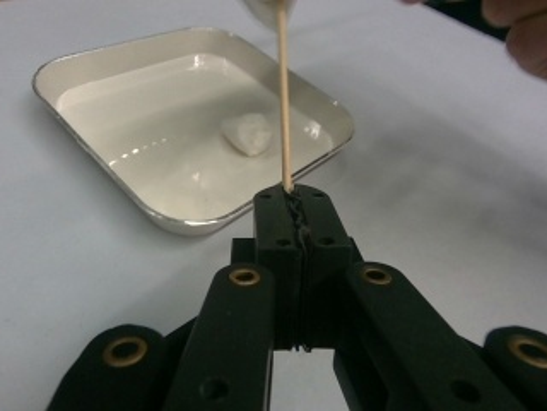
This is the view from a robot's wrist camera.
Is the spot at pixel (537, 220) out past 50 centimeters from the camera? no
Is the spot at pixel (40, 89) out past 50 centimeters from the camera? no
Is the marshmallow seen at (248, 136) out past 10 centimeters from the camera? yes
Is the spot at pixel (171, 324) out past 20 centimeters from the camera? no
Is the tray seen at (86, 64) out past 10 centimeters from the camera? yes
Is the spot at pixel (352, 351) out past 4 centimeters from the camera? yes
